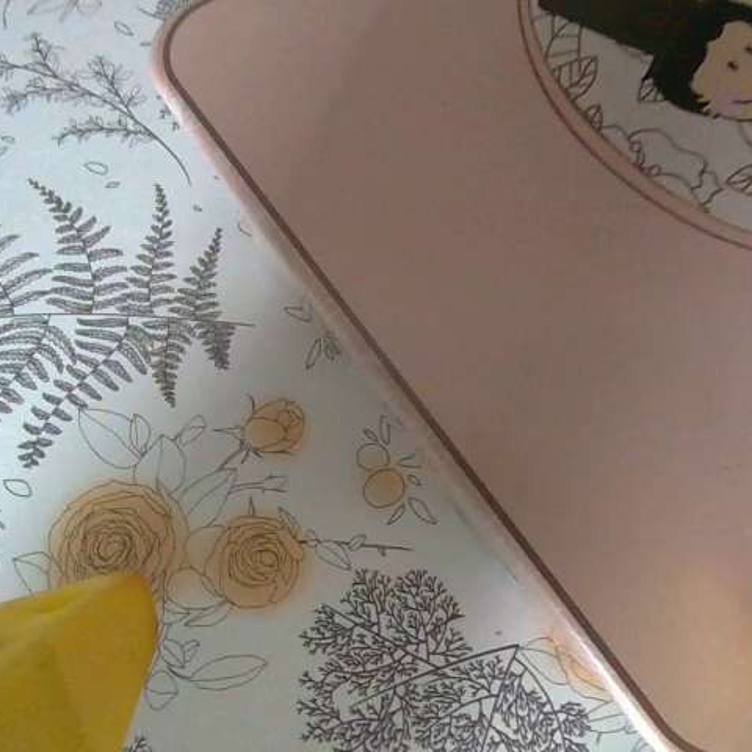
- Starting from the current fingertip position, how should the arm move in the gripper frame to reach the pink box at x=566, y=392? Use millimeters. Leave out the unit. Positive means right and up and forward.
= (20, 21, 28)
